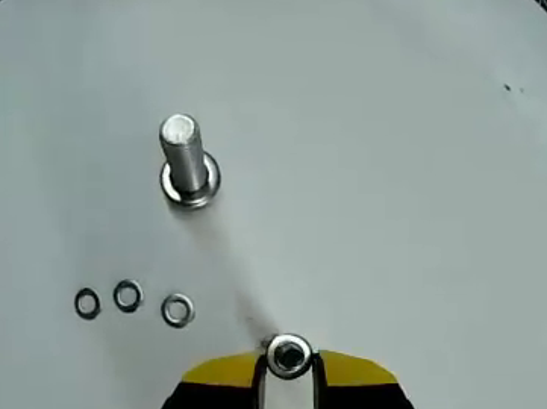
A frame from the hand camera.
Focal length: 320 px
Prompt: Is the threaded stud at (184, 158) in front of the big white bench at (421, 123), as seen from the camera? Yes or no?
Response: yes

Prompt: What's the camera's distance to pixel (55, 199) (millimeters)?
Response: 183 mm

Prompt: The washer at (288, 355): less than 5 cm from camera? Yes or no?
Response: no

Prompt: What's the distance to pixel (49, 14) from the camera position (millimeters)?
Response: 255 mm

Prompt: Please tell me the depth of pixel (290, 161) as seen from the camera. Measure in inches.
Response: 8.4 in

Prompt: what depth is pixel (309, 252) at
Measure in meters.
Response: 0.193 m

